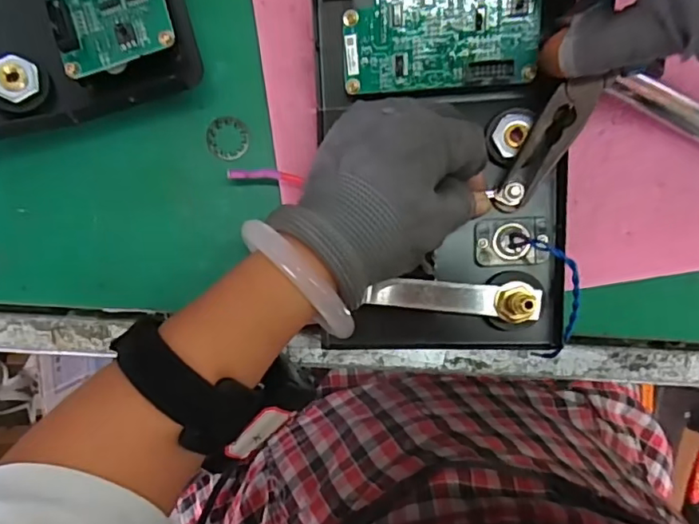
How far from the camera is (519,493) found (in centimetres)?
30.3

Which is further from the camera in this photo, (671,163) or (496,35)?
(671,163)

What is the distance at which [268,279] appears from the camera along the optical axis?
0.232 m

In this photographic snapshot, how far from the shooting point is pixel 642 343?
1.177 feet

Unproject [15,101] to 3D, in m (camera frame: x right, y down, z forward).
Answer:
(-0.161, -0.075, 0.270)

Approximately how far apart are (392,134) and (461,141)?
1.35 inches

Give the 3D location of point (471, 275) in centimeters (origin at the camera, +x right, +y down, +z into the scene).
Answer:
(6.7, 0.9, 31.0)

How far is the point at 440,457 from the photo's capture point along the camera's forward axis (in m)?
0.309

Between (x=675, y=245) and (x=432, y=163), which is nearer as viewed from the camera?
(x=432, y=163)

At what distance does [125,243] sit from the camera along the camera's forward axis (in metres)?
0.314

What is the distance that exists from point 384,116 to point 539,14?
3.96 inches

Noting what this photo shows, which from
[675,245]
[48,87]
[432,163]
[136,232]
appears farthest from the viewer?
[675,245]

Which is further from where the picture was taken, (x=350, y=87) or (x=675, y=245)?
(x=675, y=245)

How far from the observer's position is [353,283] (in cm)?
24.1

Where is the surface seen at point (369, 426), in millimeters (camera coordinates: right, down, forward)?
(13, 109, 354)

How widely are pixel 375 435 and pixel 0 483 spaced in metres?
0.213

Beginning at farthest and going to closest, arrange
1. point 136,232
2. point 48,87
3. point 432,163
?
point 136,232 > point 48,87 > point 432,163

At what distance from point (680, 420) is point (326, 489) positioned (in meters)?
0.961

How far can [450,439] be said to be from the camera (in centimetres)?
32.8

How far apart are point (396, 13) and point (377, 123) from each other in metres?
0.076

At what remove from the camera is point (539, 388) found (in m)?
0.414

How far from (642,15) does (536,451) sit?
23.2cm

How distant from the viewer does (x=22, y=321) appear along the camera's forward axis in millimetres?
305
